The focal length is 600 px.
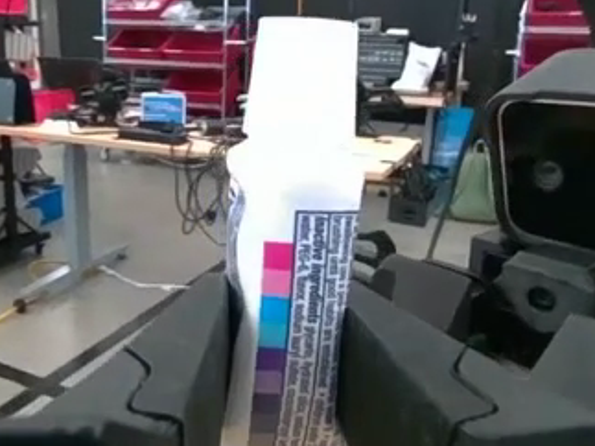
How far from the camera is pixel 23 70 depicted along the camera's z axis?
2608 millimetres

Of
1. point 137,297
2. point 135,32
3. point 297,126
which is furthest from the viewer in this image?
point 135,32

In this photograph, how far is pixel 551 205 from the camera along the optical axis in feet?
0.558

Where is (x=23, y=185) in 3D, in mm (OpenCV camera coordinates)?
(-1522, -208, 3139)

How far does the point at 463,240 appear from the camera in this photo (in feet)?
12.548

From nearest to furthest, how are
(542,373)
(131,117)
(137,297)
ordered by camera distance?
(542,373) < (131,117) < (137,297)

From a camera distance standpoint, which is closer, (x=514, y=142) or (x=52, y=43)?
(x=514, y=142)

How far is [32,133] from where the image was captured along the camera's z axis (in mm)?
2335

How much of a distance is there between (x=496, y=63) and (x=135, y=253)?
3.026 m

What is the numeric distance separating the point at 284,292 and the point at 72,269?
10.064 ft

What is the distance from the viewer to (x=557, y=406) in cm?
6.5

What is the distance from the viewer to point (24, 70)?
8.603 ft

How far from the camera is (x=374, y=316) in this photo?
8.9 cm

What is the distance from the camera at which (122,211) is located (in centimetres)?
404.9

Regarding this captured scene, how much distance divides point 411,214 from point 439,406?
2189 millimetres

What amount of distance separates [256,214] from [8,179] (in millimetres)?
3220

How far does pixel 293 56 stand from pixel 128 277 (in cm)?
307.1

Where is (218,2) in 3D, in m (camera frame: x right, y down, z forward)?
(-0.681, -1.873, 4.963)

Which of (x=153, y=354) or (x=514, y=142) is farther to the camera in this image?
(x=514, y=142)

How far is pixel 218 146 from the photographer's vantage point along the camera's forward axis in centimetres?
215.9

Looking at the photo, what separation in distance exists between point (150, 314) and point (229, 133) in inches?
37.07

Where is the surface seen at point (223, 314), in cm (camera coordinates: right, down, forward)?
(-1.1, 1.4, 9.0)

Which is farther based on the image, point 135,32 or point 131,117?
point 135,32
